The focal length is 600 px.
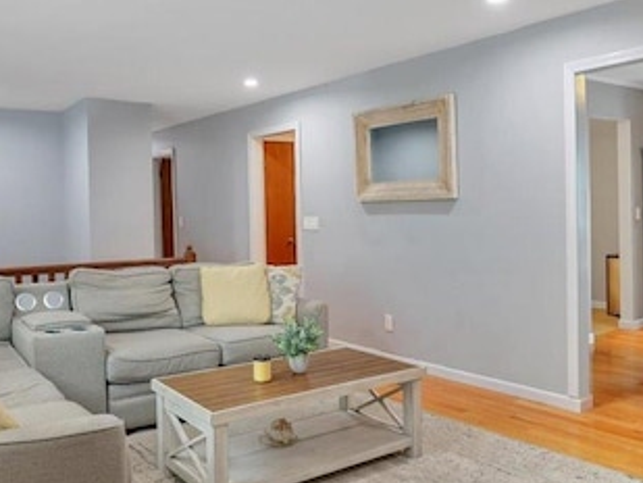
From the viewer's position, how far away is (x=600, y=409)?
155 inches

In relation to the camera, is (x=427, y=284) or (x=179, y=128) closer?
(x=427, y=284)

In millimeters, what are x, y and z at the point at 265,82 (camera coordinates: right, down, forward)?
(-524, -1441, 5340)

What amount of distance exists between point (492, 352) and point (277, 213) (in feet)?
10.9

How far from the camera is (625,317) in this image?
6402 millimetres

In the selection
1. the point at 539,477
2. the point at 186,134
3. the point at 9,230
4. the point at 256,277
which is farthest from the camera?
the point at 186,134

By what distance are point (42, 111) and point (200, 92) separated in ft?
6.57

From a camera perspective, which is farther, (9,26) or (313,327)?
(9,26)

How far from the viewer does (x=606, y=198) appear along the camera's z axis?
7.14m

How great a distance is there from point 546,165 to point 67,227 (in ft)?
15.6

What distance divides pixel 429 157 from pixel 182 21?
2105 mm

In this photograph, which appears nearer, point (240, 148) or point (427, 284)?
point (427, 284)

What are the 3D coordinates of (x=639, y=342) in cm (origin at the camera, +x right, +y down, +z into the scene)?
(284, 90, 575)

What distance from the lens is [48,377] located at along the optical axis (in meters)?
3.10

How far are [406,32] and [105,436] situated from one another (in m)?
3.27

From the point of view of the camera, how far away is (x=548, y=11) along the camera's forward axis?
369 centimetres

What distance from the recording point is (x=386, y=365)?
309 cm

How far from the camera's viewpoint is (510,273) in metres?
4.15

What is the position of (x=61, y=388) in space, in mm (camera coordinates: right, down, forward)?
(-1414, 791, 3133)

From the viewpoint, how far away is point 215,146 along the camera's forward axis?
683cm

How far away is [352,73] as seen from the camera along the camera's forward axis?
5169mm

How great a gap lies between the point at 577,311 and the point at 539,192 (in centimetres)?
77

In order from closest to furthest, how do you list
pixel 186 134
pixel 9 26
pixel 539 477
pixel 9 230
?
pixel 539 477 < pixel 9 26 < pixel 9 230 < pixel 186 134
